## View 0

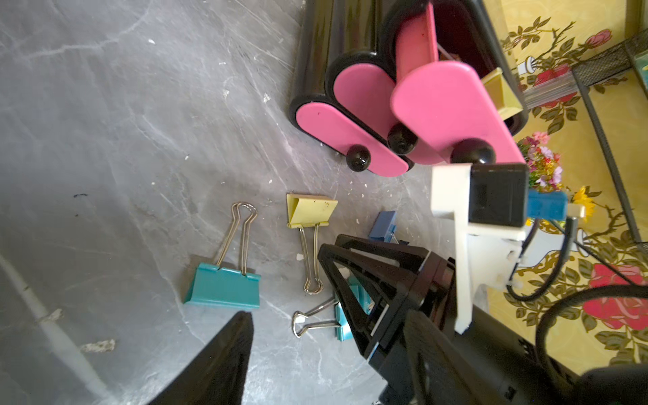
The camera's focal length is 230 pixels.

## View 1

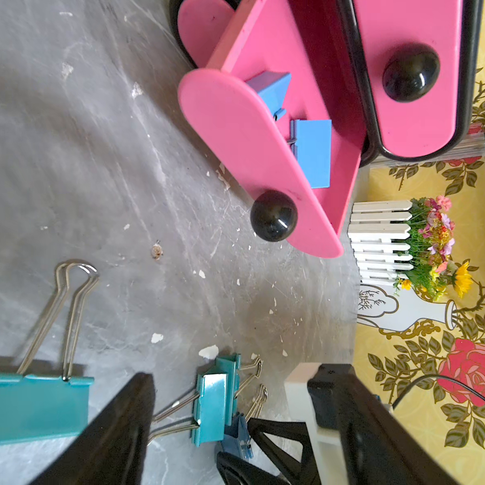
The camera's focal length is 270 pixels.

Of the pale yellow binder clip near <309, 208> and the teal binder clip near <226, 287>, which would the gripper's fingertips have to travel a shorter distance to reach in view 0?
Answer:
teal binder clip
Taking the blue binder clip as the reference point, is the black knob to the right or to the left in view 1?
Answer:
right
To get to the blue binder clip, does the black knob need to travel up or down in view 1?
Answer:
down
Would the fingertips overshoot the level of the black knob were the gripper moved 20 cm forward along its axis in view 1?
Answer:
Yes
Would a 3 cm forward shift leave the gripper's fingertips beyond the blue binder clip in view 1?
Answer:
Yes
